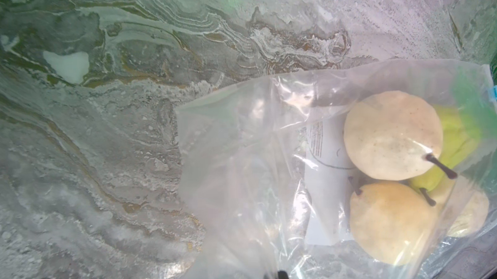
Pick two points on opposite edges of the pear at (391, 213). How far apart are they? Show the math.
Actual size ≈ 6.8 cm
Opposite edges: (370, 255), (406, 185)
Apparent size = √((406 - 370)² + (255 - 185)²) = 79 px
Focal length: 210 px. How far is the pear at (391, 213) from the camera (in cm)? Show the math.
Distance from the camera = focal length × actual size / apparent size = 210 × 6.8 / 79 = 18.1 cm
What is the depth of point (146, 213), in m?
0.156
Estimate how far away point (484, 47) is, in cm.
30.9
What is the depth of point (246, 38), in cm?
17.0
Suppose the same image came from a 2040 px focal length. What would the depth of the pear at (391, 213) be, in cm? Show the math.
Distance from the camera = focal length × actual size / apparent size = 2040 × 6.8 / 79 = 175.6 cm
